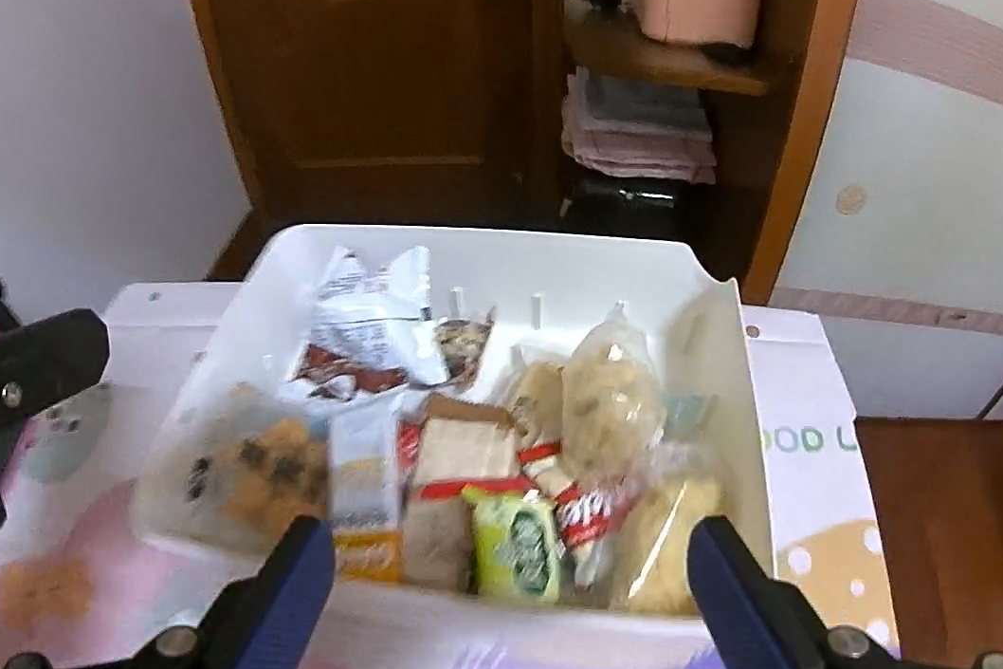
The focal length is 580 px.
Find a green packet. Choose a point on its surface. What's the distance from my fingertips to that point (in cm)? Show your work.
Where the fingertips would meet: at (514, 529), depth ≈ 12.9 cm
Green packet: at (516, 539), depth ≈ 27.7 cm
Ahead = object depth − fingertip depth = 27.7 − 12.9 = 14.8 cm
Right of the fingertips ≈ 0.2 cm
Down from the fingertips ≈ 4.7 cm
Total distance = √(ahead² + right² + down²) = √(14.8² + 0.2² + 4.7²) = 15.5 cm
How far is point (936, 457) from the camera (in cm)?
109.8
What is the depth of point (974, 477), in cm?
105.1
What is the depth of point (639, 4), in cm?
76.0
